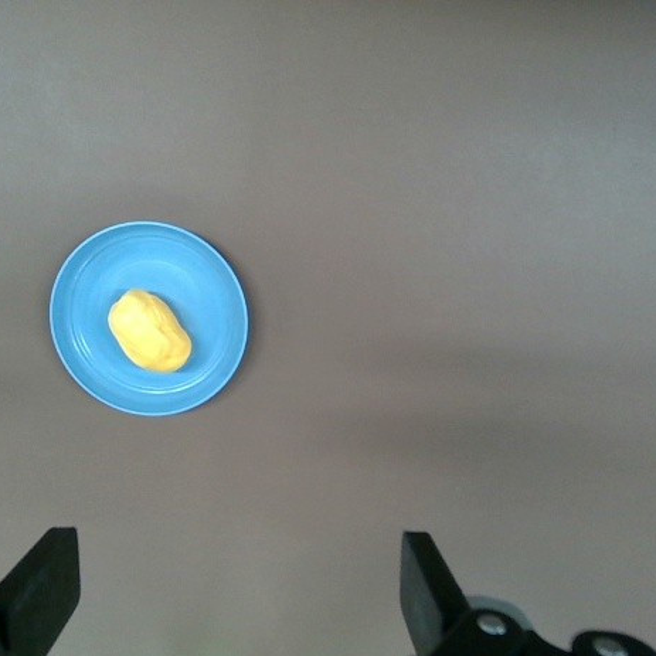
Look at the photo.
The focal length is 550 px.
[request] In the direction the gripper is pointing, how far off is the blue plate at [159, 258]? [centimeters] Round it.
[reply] 40 centimeters.
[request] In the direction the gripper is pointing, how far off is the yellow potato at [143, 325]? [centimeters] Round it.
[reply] 36 centimeters.
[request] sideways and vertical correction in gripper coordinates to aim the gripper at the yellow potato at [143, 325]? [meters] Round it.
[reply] Go 0.12 meters left and 0.03 meters up.
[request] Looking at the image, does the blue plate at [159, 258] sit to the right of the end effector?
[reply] no
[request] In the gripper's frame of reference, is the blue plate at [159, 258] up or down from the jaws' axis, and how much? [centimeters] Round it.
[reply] You'd move 10 centimeters up.
